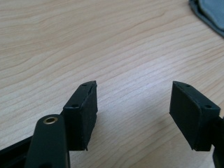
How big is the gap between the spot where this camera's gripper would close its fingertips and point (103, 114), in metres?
0.027

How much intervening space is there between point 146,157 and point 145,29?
0.129 metres

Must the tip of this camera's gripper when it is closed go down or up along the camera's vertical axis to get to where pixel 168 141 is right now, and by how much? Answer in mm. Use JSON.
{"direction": "down", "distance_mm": 32}

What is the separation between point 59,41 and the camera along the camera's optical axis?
0.155 meters

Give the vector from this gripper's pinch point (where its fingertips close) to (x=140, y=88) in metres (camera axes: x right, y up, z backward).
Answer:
(0.008, 0.004, -0.013)

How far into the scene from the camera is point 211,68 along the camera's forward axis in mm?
137

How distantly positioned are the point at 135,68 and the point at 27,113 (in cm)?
9.3

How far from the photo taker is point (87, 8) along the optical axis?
187 mm

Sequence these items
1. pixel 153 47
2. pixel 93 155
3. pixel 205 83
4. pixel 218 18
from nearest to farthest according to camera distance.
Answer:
pixel 93 155
pixel 205 83
pixel 153 47
pixel 218 18

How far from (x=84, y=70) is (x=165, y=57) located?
77mm

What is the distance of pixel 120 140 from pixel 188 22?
6.19 inches

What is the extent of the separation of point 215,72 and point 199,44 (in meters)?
0.037

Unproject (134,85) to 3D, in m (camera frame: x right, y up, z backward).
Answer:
(0.019, -0.001, -0.127)

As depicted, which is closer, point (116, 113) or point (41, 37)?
point (116, 113)

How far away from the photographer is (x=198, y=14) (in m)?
0.179

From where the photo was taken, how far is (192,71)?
0.135 meters

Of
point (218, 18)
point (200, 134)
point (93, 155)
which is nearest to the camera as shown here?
point (200, 134)

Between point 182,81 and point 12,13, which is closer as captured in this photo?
point 182,81

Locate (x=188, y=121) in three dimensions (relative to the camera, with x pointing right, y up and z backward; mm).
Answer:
(39, -19, -75)

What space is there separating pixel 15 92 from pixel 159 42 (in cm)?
13.8

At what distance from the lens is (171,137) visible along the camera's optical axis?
104 millimetres

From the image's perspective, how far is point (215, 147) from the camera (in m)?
0.064

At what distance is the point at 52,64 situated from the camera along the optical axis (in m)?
0.139

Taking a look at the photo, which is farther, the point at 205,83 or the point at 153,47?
the point at 153,47

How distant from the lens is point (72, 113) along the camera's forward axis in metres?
0.069

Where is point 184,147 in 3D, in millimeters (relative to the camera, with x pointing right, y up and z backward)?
(49, -43, -101)

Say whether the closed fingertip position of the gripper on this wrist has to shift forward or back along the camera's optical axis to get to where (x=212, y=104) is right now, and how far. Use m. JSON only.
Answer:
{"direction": "back", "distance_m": 0.046}
